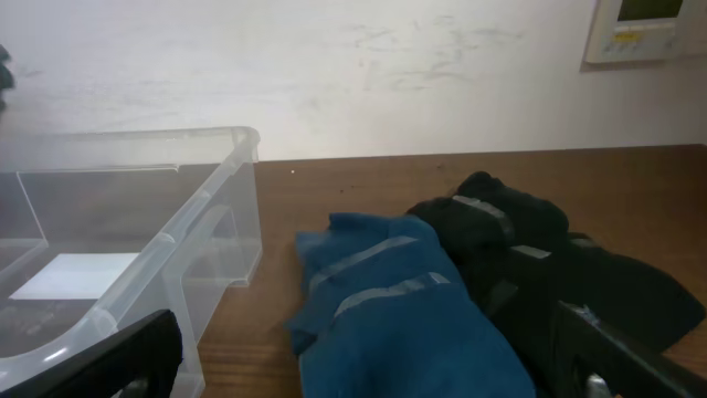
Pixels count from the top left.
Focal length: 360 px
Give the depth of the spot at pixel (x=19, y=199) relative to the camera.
40.2 cm
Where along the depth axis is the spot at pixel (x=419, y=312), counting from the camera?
21.3 cm
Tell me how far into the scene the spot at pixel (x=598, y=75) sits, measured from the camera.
54.9 cm
